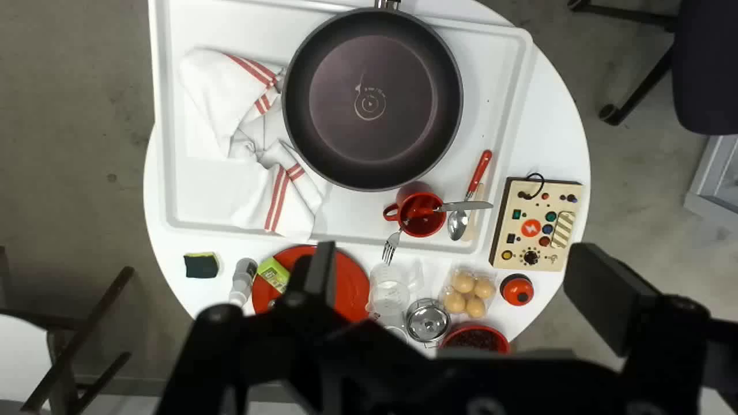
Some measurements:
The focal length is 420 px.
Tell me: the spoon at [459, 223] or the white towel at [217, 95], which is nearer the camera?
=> the white towel
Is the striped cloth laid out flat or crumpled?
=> Crumpled
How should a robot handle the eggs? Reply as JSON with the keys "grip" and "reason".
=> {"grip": "gentle, with light pressure", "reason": "the shells can crack easily"}
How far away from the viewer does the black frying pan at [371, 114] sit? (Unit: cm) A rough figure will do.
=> 77 cm
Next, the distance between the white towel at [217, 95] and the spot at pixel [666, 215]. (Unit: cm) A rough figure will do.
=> 180 cm
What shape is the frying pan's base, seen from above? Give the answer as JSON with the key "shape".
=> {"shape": "round"}
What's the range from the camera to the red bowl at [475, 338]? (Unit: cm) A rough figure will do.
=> 91 cm
